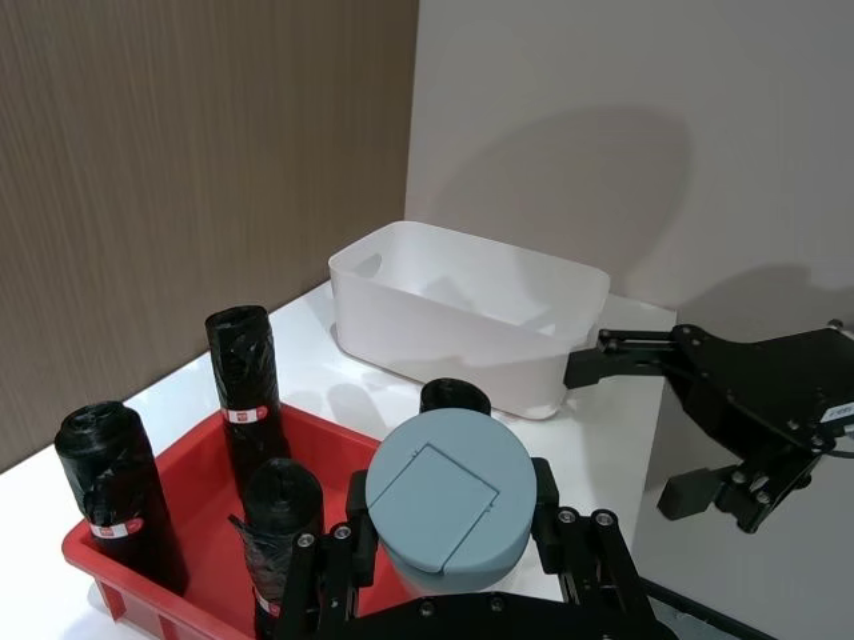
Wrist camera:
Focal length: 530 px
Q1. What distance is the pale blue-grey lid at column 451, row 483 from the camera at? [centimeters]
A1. I'd estimate 16.0 cm.

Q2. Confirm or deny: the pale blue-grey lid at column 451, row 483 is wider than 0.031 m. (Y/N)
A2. Y

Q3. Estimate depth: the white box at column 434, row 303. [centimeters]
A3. Approximately 53.0 cm.

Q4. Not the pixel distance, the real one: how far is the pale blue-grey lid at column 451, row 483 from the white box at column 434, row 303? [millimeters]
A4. It's about 375 mm.

